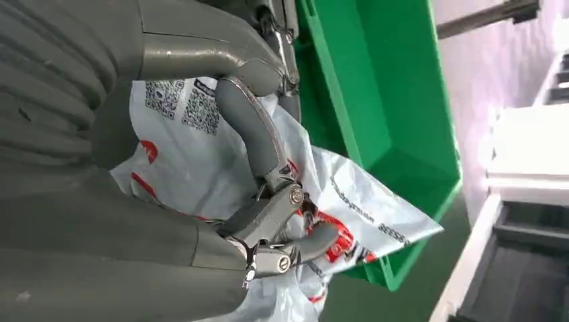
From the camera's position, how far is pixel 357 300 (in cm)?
42.5

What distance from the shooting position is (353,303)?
1.367 ft
